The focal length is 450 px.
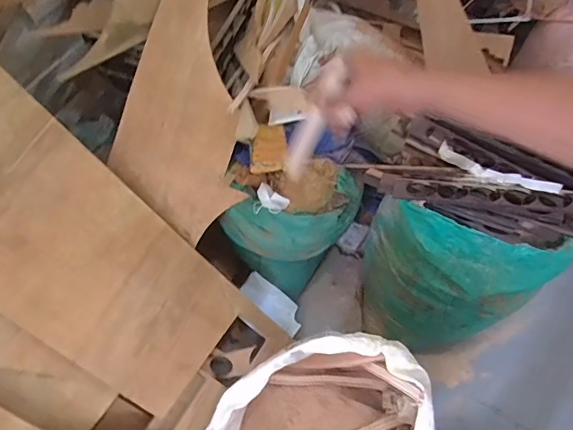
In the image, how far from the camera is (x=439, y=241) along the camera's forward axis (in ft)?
3.037

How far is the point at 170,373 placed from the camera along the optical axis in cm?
111.8

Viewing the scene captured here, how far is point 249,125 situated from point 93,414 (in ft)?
2.637

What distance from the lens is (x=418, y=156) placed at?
3.160 feet

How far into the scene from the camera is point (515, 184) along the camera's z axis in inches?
34.09

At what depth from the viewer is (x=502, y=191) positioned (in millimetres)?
874

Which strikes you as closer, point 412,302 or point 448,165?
point 448,165

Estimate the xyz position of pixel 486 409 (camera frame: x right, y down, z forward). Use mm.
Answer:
(552, 538, 1232)

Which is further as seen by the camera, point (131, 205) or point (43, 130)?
point (131, 205)

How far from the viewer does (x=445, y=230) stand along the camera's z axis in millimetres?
900

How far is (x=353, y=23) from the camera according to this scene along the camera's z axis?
4.292 ft

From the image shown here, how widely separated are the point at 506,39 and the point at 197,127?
3.381ft

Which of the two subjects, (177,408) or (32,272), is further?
(177,408)

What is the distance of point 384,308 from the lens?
4.060ft

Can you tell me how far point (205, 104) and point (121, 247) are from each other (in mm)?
396

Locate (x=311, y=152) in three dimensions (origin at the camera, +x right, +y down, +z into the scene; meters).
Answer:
(0.065, -0.159, 1.140)

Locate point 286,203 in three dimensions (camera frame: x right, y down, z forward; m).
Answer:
(0.001, -0.028, 1.080)

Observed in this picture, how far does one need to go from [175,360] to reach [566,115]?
100.4 centimetres

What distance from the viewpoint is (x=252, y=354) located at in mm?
1285

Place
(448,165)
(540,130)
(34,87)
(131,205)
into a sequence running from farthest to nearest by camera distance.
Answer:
(34,87)
(131,205)
(448,165)
(540,130)

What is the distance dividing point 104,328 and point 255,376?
50.8 centimetres

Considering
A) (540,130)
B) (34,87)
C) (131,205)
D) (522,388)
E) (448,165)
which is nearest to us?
(540,130)

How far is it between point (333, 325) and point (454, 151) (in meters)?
0.695
